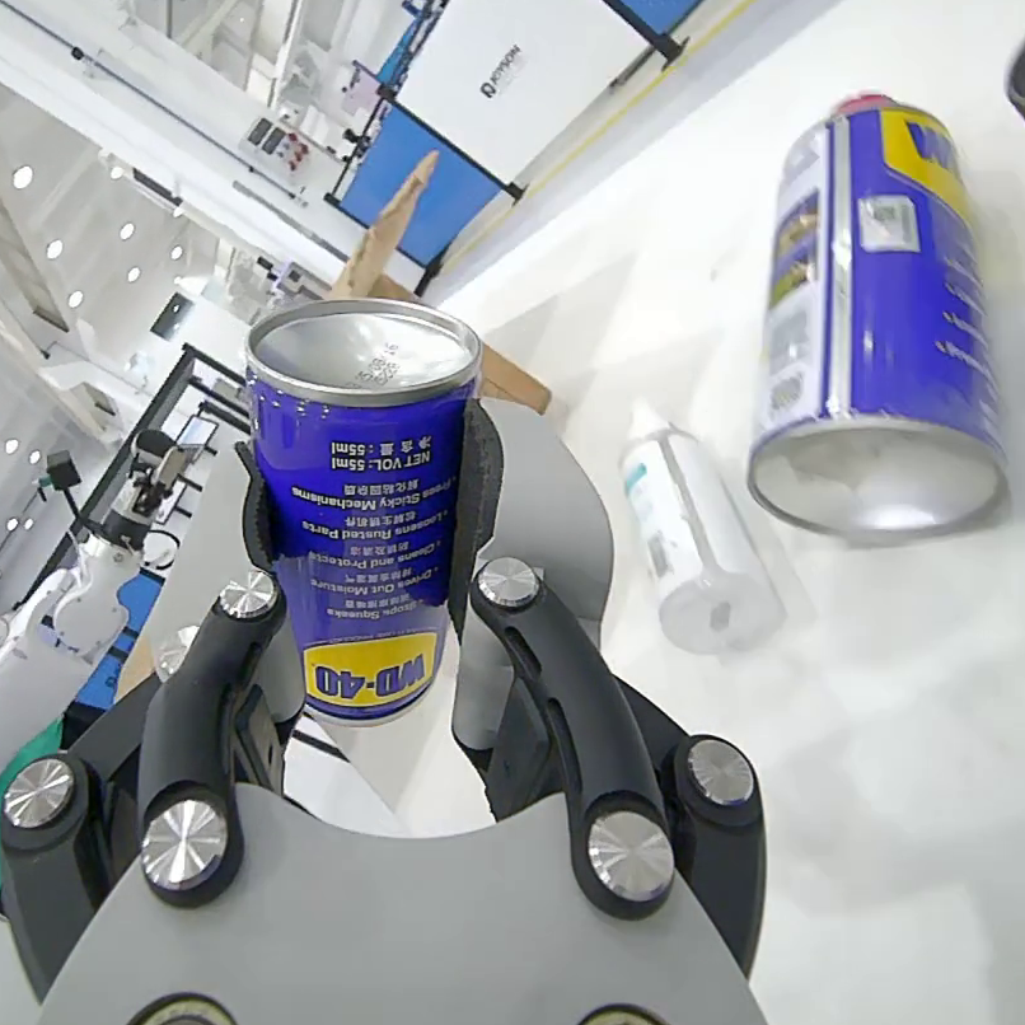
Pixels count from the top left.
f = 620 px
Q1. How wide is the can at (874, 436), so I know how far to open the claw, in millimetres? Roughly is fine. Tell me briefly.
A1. Somewhere near 61 mm.

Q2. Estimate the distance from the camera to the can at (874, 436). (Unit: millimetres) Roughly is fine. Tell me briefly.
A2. Looks like 164 mm.

